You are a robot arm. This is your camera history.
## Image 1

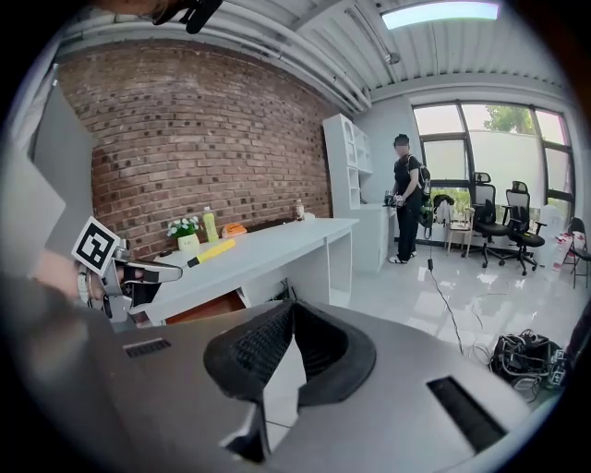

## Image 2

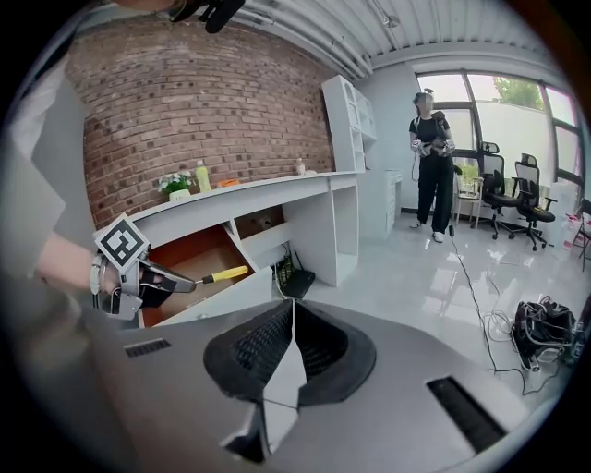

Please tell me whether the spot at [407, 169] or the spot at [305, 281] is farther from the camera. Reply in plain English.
The spot at [407, 169] is the more distant one.
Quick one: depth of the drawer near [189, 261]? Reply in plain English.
Depth: 404 mm.
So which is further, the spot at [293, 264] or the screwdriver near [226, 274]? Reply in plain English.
The spot at [293, 264], by depth.
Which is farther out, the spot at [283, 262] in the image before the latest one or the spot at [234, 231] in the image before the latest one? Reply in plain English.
The spot at [234, 231] in the image before the latest one.
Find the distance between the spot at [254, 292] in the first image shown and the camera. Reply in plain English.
Roughly 946 mm from the viewpoint.
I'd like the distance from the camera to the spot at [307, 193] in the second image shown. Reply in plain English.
Approximately 602 mm.
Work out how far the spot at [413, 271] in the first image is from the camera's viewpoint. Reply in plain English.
About 1339 mm.
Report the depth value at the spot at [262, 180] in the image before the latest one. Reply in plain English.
Looks like 1086 mm.
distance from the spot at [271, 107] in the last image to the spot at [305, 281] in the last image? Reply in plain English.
Around 1432 mm, point to point.
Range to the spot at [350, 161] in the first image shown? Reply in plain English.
1471 mm or so.
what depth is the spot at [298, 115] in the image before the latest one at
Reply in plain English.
Approximately 1271 mm.
